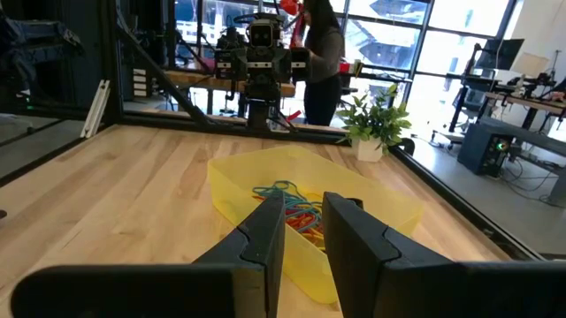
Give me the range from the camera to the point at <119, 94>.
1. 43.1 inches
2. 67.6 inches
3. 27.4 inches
3
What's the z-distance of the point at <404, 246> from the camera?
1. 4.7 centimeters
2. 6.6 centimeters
2
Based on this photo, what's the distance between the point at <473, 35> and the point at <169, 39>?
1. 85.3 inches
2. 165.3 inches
2
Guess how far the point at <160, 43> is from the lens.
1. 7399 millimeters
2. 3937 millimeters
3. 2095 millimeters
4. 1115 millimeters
3
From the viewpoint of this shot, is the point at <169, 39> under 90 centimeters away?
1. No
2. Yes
1
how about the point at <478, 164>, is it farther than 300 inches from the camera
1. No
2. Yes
1
